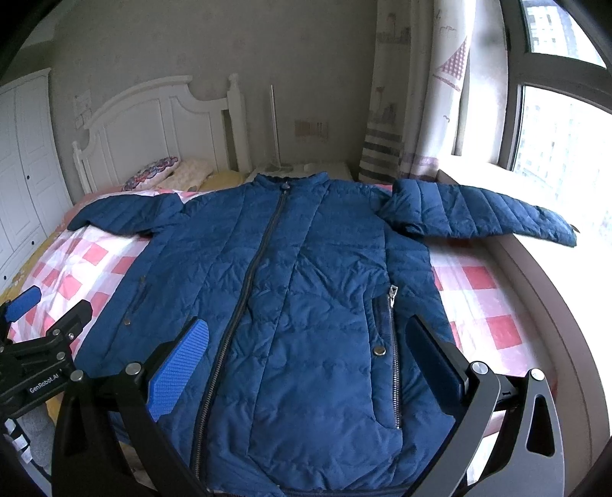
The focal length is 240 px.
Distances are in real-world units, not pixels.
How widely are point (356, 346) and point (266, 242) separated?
229 millimetres

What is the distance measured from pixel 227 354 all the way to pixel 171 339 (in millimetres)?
77

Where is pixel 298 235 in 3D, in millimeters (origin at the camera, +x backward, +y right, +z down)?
(-392, -16, -29)

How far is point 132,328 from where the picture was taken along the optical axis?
0.243 meters

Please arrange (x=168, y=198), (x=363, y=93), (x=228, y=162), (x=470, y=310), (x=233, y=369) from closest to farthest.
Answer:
(x=233, y=369), (x=470, y=310), (x=168, y=198), (x=363, y=93), (x=228, y=162)

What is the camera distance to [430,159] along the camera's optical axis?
21.51 inches

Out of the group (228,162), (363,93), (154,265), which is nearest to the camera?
(154,265)

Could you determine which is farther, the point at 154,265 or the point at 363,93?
the point at 363,93

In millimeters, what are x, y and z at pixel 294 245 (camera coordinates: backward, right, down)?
(-365, -21, -11)

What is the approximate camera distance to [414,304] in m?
0.259

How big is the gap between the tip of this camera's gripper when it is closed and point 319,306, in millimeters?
142

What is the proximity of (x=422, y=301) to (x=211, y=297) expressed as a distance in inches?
10.42

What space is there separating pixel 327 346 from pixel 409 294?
124 millimetres

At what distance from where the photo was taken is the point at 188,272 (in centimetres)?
32.2

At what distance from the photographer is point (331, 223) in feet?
1.358

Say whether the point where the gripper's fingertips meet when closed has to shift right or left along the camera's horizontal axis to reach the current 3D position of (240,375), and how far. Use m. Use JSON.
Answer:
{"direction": "left", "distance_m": 0.065}

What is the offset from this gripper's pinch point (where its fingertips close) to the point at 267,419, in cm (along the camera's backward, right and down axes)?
(-3.4, -3.5, 10.5)

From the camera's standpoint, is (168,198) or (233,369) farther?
(168,198)

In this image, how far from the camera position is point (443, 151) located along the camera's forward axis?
52.7 cm

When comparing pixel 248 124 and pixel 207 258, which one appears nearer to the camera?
pixel 207 258

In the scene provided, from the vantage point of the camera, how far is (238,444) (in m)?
0.143

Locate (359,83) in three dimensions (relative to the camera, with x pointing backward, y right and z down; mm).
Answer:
(-953, 262, -853)

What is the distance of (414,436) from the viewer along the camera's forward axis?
0.474ft

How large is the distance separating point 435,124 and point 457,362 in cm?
61.4

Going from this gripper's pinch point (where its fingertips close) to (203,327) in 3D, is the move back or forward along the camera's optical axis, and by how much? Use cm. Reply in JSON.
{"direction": "back", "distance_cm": 2.4}

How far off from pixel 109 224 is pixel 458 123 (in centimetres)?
114.6

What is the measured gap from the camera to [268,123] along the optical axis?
109.2 centimetres
